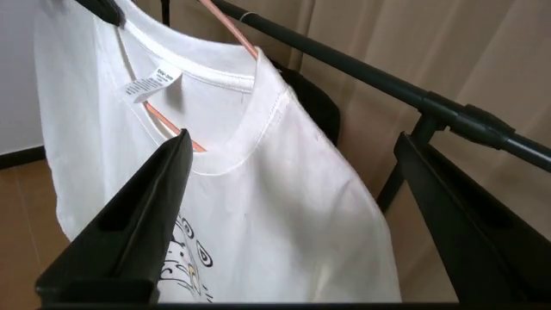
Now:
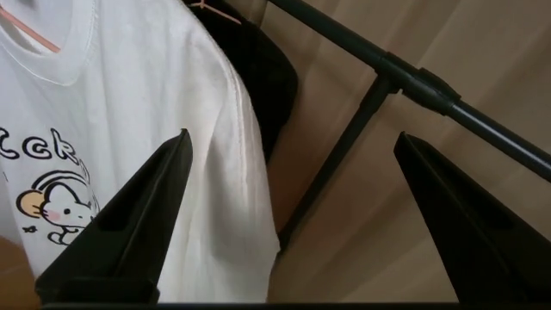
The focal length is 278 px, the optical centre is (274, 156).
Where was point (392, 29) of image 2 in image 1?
[430, 56]
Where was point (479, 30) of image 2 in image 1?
[527, 47]
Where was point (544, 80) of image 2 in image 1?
out of view
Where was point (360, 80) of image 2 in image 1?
[402, 108]
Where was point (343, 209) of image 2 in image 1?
[402, 239]
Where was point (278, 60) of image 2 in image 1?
[319, 100]
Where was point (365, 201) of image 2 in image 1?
[425, 230]
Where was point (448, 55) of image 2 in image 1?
[496, 75]
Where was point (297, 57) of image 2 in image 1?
[336, 92]
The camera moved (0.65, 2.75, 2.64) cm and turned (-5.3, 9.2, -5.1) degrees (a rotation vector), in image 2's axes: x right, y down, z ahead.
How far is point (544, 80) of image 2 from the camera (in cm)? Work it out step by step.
In image 1: out of view, so can't triangulate
Depth by eye ≈ 43.5 cm
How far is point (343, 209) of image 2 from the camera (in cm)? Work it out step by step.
In image 1: (402, 239)
Lens distortion: small
Corrected for the turn = (402, 239) rotated by (5.3, -9.2, 5.1) degrees = (343, 216)
Shift in y = 216 − 209 = 7 px, too small to triangulate
Depth by eye ≈ 79.0 cm
